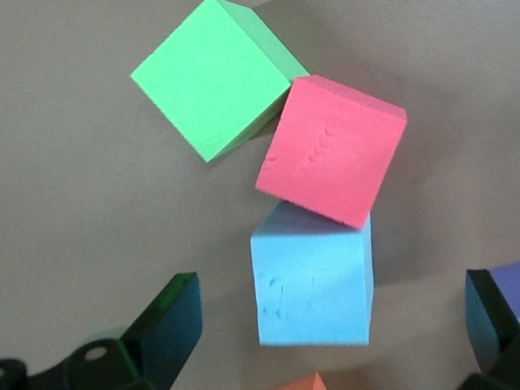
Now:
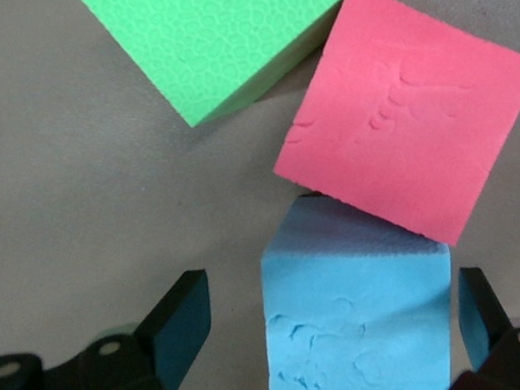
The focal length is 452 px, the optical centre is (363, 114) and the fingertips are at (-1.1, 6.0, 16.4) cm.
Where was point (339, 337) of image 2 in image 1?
[298, 286]
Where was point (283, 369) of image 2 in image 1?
[265, 306]
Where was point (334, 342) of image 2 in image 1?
[295, 289]
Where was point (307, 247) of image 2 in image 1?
[278, 232]
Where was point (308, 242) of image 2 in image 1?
[279, 229]
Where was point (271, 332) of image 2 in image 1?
[258, 284]
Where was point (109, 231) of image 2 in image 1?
[155, 228]
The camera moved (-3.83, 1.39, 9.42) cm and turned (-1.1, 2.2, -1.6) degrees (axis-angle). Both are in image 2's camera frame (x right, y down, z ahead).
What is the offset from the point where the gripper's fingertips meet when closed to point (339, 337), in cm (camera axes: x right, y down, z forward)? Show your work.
Match in image 1: (298, 286)
Lens distortion: small
Corrected for the turn = (298, 286) rotated by (1.1, -2.2, 1.6) degrees = (276, 275)
Parallax in x = 276 − 339 = -63 px
Pixels from centre = 276 − 363 = -87 px
Depth = (focal length × move right − pixels from centre × move ahead) ÷ parallax = (452 × (-3.83) − (-87) × 9.42) ÷ (-63) = (-1731.16 − (-819.54)) ÷ (-63) = -911.62 ÷ (-63) = 14.5 cm
Right of the camera = (x − centre x) × depth ÷ focal length = (339 − 363) × 14.5 ÷ 452 = -0.8 cm
Down from the camera = (y − centre y) × depth ÷ focal length = (337 − 114) × 14.5 ÷ 452 = 7.2 cm
From the fingertips = (right, down, depth) − fingertips = (-0.8, 7.2, 14.5) − (-1.1, 6.0, 16.4) = (0.3, 1.2, -1.9) cm
Would closing now pinch that exact spot? yes
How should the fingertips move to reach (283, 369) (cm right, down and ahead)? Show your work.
Match in image 1: (265, 306)
Lens distortion: small
Corrected for the turn = (265, 306) rotated by (1.1, -2.2, 1.6) degrees = (242, 295)
Parallax in y = 295 − 369 = -74 px
Pixels from centre = 295 − 114 = 181 px
Depth = (focal length × move down − pixels from centre × move ahead) ÷ parallax = (452 × 1.39 − 181 × 9.42) ÷ (-74) = (628.28 − 1705.02) ÷ (-74) = -1076.74 ÷ (-74) = 14.6 cm
Right of the camera = (x − centre x) × depth ÷ focal length = (283 − 363) × 14.6 ÷ 452 = -2.6 cm
Down from the camera = (y − centre y) × depth ÷ focal length = (369 − 114) × 14.6 ÷ 452 = 8.2 cm
From the fingertips = (right, down, depth) − fingertips = (-2.6, 8.2, 14.6) − (-1.1, 6.0, 16.4) = (-1.5, 2.2, -1.8) cm
Would closing now pinch that exact spot? no
